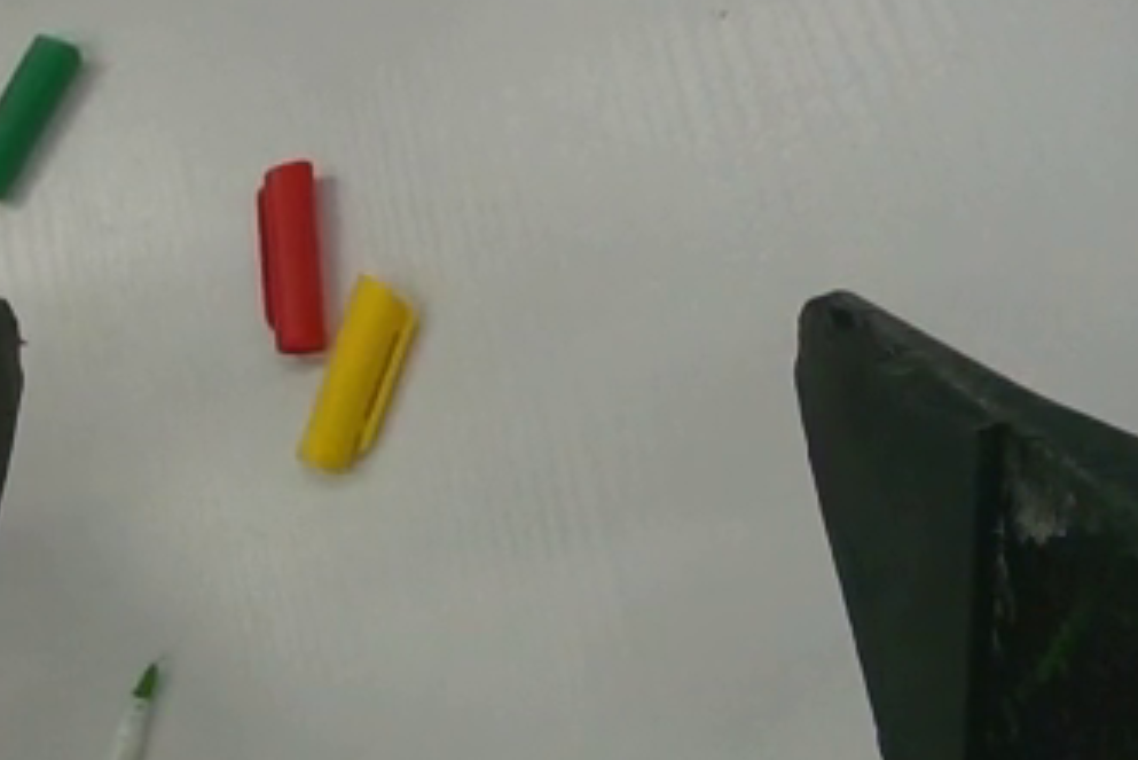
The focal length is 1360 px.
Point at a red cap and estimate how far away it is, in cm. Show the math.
Location: (290, 190)
Edge pixels: (284, 168), (298, 353)
Apparent span = √((298 − 284)² + (353 − 168)²) = 186 px
Real span ≈ 4.1 cm
Depth = focal length × real span ÷ apparent span = 1360 × 4.1 ÷ 186 = 30.0 cm
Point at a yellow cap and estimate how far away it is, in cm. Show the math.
Location: (379, 318)
Edge pixels: (330, 469), (390, 290)
Apparent span = √((390 − 330)² + (469 − 290)²) = 189 px
Real span ≈ 4.0 cm
Depth = focal length × real span ÷ apparent span = 1360 × 4.0 ÷ 189 = 28.8 cm
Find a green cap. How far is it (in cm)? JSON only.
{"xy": [42, 77], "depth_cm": 32.3}
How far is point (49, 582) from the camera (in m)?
0.299
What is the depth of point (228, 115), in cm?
31.8
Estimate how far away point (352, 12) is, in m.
0.317
